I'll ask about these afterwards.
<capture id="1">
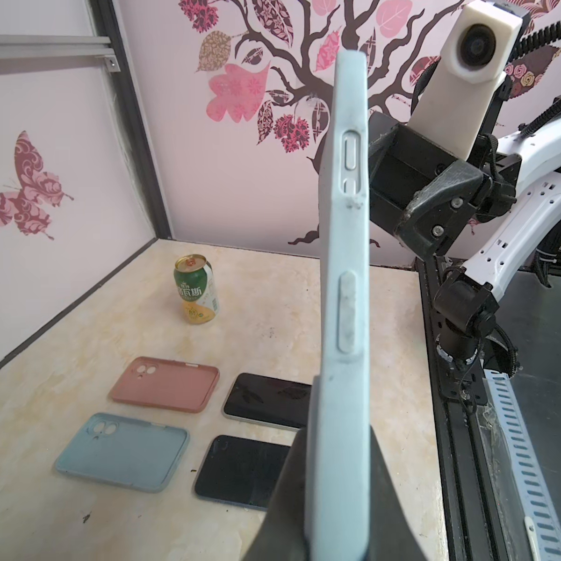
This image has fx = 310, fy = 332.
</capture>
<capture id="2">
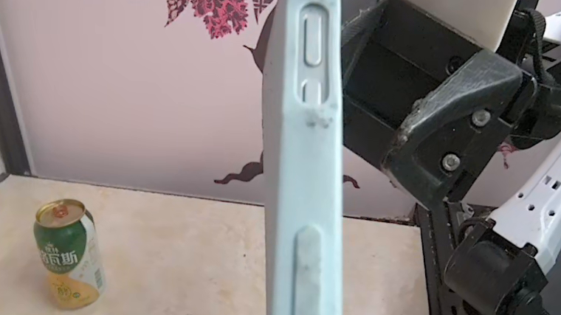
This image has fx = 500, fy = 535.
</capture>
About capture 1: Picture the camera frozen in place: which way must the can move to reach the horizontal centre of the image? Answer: right
